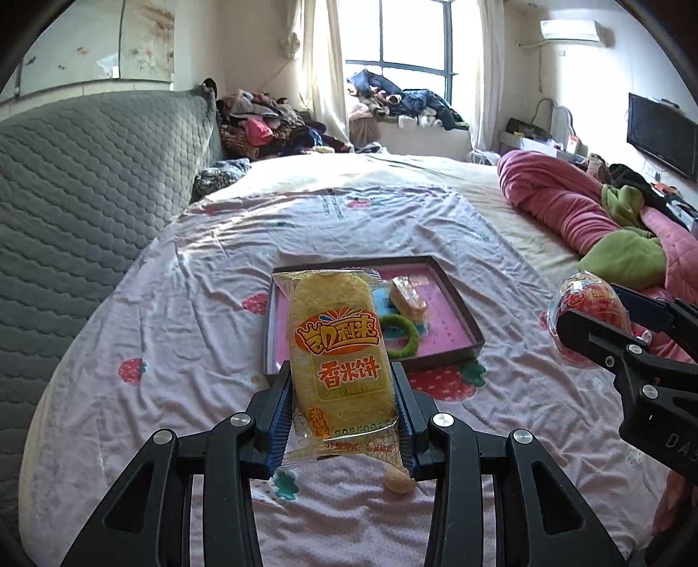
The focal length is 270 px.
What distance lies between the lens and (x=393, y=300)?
433 millimetres

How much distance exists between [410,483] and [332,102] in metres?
2.63

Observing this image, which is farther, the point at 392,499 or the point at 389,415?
the point at 392,499

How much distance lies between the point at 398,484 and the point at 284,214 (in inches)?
26.73

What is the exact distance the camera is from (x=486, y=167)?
142.4 centimetres

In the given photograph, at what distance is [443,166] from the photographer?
4.182 ft

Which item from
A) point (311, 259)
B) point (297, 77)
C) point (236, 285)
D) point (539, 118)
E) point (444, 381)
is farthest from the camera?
point (539, 118)

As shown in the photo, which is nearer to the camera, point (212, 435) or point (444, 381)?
point (212, 435)

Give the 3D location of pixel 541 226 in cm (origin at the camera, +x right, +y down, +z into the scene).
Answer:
(68.2, -25.1, 72.8)

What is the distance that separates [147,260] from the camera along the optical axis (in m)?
0.53

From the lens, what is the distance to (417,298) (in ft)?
1.36

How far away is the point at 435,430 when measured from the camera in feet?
0.24

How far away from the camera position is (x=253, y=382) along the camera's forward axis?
33.5cm

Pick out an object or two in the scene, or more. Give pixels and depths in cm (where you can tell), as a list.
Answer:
- pink floor (438, 314): 42.4 cm
- grey quilted headboard (87, 196)
- green ring (399, 334)
- wrapped cake (408, 299): 41.1 cm
- yellow rice-cracker packet (338, 349): 10.4 cm

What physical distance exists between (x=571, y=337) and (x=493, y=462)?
0.08 metres

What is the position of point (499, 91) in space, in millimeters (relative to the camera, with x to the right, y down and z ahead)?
(1694, -2279, 1920)

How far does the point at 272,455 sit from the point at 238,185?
47.37 inches

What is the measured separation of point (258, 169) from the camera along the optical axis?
4.190 feet
